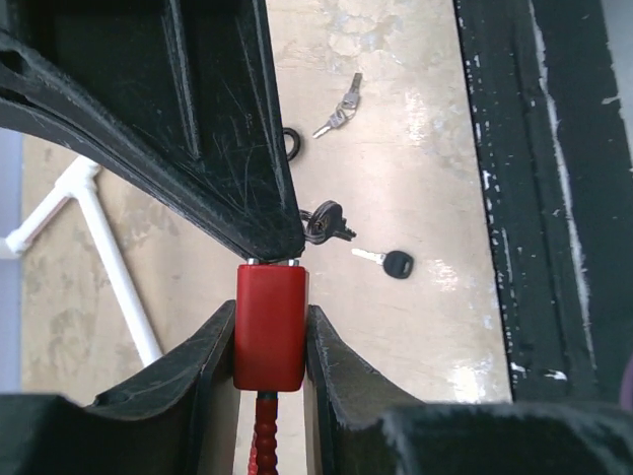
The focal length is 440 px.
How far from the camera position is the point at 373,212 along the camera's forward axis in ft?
1.476

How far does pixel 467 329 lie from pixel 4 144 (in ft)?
2.572

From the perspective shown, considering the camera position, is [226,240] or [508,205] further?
[508,205]

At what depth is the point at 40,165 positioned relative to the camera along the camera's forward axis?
2.277 ft

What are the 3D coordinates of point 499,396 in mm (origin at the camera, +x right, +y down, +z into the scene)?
(160, 139, 387)

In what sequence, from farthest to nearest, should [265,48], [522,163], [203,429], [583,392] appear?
[522,163] → [583,392] → [265,48] → [203,429]

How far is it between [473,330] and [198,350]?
353 millimetres

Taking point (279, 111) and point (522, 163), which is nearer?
point (279, 111)

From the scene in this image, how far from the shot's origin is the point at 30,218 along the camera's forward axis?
25.37 inches

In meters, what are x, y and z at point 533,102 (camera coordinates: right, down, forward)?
(0.191, -0.120, 0.393)

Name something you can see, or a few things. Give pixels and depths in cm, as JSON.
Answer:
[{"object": "loose black-headed key", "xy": [396, 263], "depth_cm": 43.0}, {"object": "red padlock", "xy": [271, 328], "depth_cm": 10.5}]

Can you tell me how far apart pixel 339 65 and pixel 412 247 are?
0.711ft

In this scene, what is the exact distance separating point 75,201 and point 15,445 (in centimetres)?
70.6

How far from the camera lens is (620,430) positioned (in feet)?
0.110

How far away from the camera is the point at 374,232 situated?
44.7cm

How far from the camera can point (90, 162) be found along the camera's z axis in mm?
601

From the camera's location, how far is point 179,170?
0.109 metres

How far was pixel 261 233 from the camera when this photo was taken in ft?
0.373
